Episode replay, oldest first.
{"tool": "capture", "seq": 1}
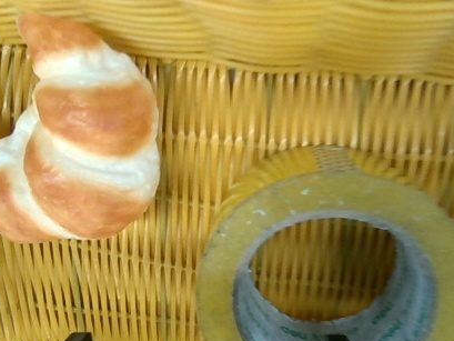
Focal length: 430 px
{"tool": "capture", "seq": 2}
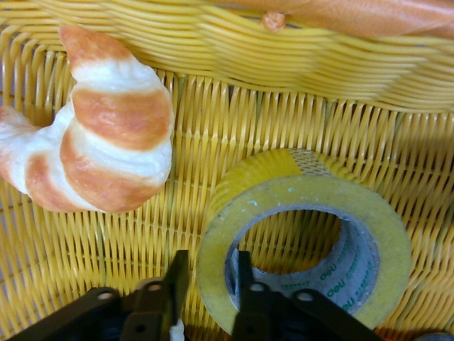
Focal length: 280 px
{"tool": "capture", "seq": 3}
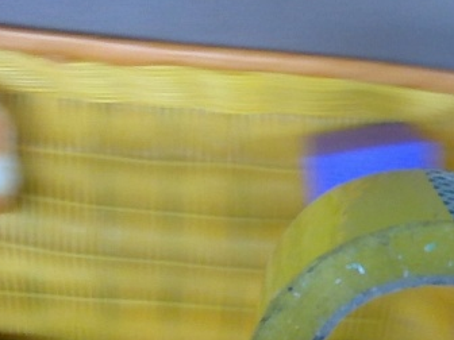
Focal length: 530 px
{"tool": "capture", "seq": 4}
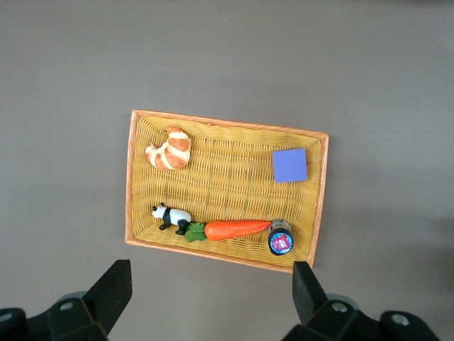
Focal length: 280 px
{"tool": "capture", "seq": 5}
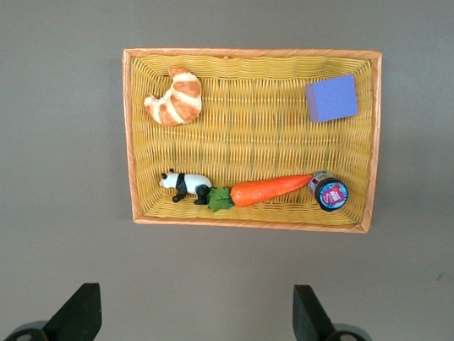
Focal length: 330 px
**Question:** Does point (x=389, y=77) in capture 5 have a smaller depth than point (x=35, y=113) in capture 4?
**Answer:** yes

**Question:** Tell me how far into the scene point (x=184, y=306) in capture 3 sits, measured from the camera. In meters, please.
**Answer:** 0.359 metres

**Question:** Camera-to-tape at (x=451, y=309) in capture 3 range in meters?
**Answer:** 0.290 metres

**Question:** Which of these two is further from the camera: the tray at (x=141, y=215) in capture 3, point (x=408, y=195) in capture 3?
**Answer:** the tray at (x=141, y=215) in capture 3

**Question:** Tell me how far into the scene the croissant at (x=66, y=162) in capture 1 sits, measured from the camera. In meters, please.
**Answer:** 0.162 metres

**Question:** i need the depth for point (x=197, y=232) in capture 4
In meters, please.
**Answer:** 0.588 metres

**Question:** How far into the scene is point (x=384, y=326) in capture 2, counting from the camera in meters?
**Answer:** 0.211 metres

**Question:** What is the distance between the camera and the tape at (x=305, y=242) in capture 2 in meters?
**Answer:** 0.194 metres

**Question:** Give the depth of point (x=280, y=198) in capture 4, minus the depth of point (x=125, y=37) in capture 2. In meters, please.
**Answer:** 0.467 metres

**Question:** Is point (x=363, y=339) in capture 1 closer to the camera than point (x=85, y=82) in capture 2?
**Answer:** no

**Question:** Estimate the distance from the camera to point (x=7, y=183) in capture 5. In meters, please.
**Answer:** 0.613 metres

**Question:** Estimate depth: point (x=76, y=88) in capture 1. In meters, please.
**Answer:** 0.158 metres

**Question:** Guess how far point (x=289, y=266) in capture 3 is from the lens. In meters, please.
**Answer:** 0.136 metres

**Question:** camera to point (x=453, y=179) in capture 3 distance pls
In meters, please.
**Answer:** 0.146 metres

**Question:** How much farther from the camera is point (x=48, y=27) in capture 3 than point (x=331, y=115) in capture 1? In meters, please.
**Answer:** 0.130 metres

